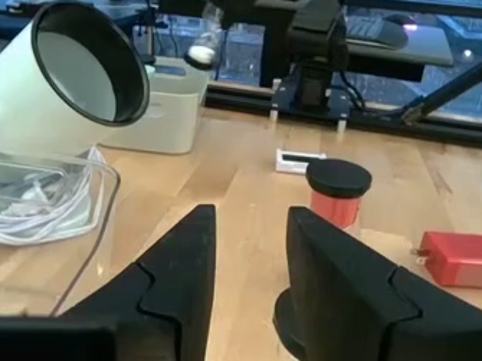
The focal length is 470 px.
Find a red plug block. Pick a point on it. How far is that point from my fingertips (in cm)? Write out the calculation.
Where the fingertips would meet: pixel (248, 225), depth ≈ 11.0 cm
Red plug block: pixel (468, 262), depth ≈ 37.2 cm
Forward = object depth − fingertip depth = 37.2 − 11.0 = 26.2 cm
Right of the fingertips ≈ 20.1 cm
Down from the fingertips ≈ 7.6 cm
Straight-line distance = √(forward² + right² + down²) = √(26.2² + 20.1² + 7.6²) = 33.9 cm
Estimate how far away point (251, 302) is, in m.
0.349
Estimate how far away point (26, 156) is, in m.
0.376
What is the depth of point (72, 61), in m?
0.407
